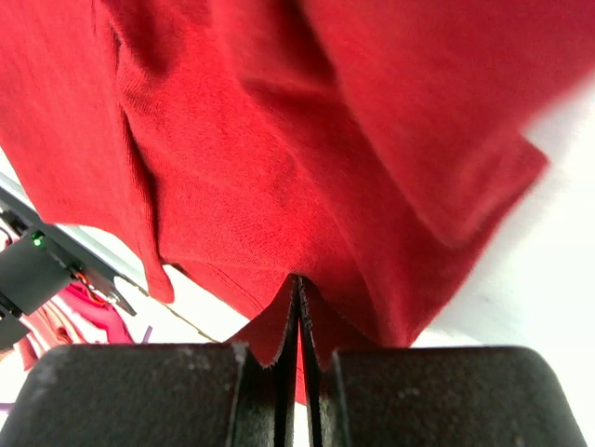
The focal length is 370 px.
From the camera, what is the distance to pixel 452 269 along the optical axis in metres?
0.104

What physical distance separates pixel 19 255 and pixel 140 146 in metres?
0.272

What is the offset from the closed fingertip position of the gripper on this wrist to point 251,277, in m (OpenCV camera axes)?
(-0.023, 0.004, 0.019)

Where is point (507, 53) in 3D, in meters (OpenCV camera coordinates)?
(0.037, -0.032, 0.066)

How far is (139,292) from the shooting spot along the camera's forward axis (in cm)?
30.1

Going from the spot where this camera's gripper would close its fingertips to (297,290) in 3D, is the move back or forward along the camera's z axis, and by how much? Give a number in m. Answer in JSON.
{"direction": "back", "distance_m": 0.020}

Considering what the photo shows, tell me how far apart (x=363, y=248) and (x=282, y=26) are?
6.5 cm

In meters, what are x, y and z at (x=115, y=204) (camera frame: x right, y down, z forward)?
(-0.112, -0.015, 0.215)

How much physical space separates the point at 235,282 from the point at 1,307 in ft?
0.888

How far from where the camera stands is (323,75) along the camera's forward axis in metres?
0.092

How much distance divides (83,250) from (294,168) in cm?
28.4

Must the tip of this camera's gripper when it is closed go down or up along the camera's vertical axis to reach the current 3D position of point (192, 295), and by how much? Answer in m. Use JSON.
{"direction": "down", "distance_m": 0.026}

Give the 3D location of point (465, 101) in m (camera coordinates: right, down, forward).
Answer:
(0.033, -0.027, 0.075)

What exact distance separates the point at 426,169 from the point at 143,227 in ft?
0.505

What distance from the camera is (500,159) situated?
0.260 ft

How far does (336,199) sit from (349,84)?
33mm

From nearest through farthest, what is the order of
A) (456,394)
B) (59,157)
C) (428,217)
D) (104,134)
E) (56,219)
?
(456,394)
(428,217)
(104,134)
(59,157)
(56,219)

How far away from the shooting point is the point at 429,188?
0.301 ft

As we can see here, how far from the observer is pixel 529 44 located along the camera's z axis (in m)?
0.063

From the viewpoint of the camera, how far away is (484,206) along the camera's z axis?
0.285 feet

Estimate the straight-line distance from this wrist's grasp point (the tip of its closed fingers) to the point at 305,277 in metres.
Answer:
0.011

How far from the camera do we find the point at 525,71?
67mm

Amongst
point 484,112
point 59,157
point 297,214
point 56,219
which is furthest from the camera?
point 56,219

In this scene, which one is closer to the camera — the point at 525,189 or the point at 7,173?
the point at 525,189

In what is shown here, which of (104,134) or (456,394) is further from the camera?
(104,134)

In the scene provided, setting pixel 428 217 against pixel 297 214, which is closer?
pixel 428 217

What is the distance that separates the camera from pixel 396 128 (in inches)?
3.46
